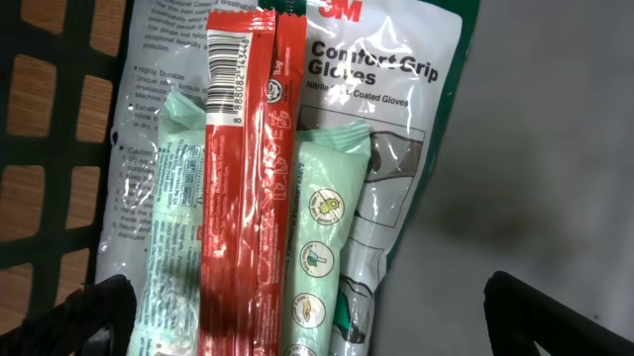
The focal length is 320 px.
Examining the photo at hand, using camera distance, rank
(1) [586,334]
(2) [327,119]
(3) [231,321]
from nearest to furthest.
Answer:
(1) [586,334] < (3) [231,321] < (2) [327,119]

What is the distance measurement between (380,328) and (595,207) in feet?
0.327

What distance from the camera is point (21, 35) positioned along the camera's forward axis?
100 millimetres

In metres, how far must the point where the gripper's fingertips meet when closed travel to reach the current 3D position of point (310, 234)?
0.023

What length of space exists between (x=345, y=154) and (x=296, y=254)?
3.9 cm

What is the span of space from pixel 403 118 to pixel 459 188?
0.039 m

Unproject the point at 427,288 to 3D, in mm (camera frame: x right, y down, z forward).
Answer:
(46, 47, 136)

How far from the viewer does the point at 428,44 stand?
120 mm

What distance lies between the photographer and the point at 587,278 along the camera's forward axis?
12.7 cm

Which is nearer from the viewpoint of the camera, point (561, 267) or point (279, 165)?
point (279, 165)

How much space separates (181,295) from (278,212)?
4.6 cm

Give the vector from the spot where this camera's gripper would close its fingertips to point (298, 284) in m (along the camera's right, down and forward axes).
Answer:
(-0.006, 0.004, 0.018)

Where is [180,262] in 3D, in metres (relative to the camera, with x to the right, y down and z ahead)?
(-0.048, 0.029, 0.112)

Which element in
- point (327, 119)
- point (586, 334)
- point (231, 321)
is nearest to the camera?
point (586, 334)

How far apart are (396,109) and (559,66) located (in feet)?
0.221

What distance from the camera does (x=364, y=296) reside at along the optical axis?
0.122m

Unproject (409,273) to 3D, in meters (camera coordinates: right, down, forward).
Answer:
(0.039, 0.040, 0.137)

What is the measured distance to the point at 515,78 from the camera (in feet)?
0.417

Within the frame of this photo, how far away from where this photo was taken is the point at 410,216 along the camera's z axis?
0.133 m

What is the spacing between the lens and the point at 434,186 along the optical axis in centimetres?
13.3

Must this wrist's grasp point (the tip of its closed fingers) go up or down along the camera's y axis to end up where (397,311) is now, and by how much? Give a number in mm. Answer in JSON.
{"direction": "down", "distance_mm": 24}

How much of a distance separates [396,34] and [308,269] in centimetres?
9.3

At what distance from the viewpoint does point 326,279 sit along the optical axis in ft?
0.375

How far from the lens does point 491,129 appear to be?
0.129 metres

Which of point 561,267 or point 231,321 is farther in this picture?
point 561,267

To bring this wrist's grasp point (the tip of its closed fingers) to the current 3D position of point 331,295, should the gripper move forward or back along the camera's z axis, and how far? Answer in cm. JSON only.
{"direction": "forward", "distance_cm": 2.0}
